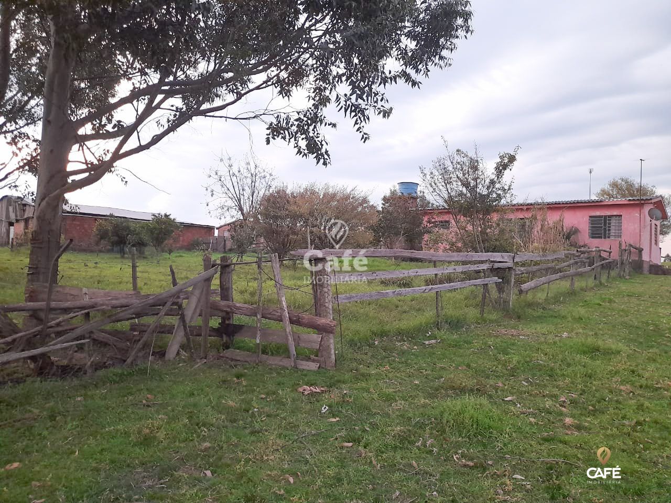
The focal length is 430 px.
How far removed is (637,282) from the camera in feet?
54.6

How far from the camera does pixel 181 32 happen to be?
6340 millimetres

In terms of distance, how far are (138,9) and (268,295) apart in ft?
22.2

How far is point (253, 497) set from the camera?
2.94 meters

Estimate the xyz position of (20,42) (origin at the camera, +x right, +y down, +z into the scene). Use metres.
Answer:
(-5.96, -3.95, 8.20)

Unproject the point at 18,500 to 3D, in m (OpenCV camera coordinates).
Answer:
(-2.09, 1.64, 2.85)

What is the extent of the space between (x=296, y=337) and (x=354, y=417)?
1.85 m

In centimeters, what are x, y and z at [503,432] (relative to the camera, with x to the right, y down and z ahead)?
(153, 165, 395)

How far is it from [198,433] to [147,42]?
5.52m

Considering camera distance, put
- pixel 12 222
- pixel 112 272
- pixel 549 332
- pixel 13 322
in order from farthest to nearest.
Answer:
pixel 12 222 → pixel 112 272 → pixel 549 332 → pixel 13 322

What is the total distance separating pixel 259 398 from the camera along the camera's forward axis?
187 inches

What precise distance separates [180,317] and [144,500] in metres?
3.26

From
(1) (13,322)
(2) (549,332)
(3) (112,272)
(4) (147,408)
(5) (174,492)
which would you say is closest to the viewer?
(5) (174,492)

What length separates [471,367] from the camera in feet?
19.5

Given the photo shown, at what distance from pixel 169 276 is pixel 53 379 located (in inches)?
386

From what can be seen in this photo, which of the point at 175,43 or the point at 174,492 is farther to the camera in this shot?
the point at 175,43

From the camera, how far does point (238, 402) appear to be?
15.0 ft

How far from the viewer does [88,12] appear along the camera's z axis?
566cm

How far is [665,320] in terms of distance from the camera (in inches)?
350

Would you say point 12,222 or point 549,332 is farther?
point 12,222

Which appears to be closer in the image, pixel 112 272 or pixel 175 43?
pixel 175 43

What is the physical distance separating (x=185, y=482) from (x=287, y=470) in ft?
2.39

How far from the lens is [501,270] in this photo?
9.80 m
